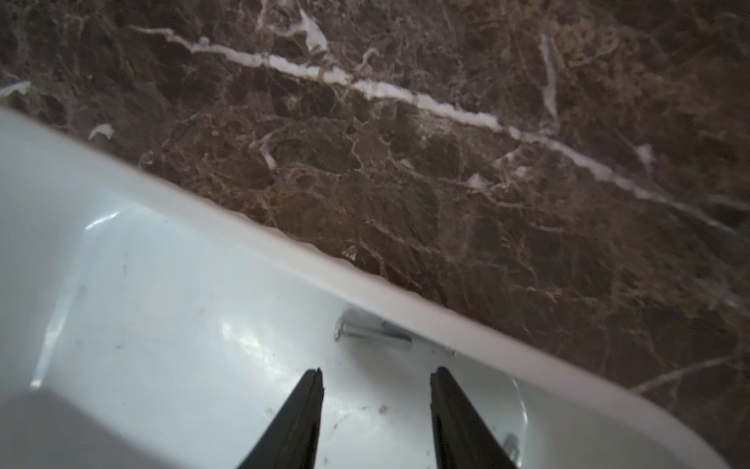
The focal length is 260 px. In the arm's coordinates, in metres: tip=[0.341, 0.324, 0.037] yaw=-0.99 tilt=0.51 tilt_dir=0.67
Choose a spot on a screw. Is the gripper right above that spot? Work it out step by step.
Screw: pixel (370, 335)
Spot straight below the gripper: (375, 360)
Error right in the picture ~ -0.002 m
Error up in the picture ~ 0.011 m
Picture right, in the arm's axes = (cos(yaw), sin(yaw)) = (cos(-0.99), sin(-0.99)) = (0.549, -0.836)
Picture up, in the arm's axes = (-sin(yaw), cos(yaw)) = (0.836, 0.549)
Move = error right * picture right + error up * picture up = -0.002 * (0.549, -0.836) + 0.011 * (0.836, 0.549) = (0.008, 0.008) m
Goal = tip + move = (0.341, 0.324) + (0.008, 0.008) = (0.349, 0.332) m
Length of the move = sqrt(0.008**2 + 0.008**2) = 0.011 m
Lined up (within 0.02 m)? 0.011 < 0.02, so yes
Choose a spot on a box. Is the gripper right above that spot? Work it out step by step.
Box: pixel (142, 305)
Spot straight below the gripper: (375, 360)
Error right in the picture ~ -0.108 m
Error up in the picture ~ 0.022 m
Picture right, in the arm's axes = (cos(yaw), sin(yaw)) = (cos(-0.99), sin(-0.99)) = (0.549, -0.836)
Picture up, in the arm's axes = (-sin(yaw), cos(yaw)) = (0.836, 0.549)
Move = error right * picture right + error up * picture up = -0.108 * (0.549, -0.836) + 0.022 * (0.836, 0.549) = (-0.041, 0.102) m
Goal = tip + move = (0.341, 0.324) + (-0.041, 0.102) = (0.300, 0.426) m
Length of the move = sqrt((-0.041)**2 + 0.102**2) = 0.110 m
Lined up (within 0.02 m)? 0.110 >= 0.02, so no
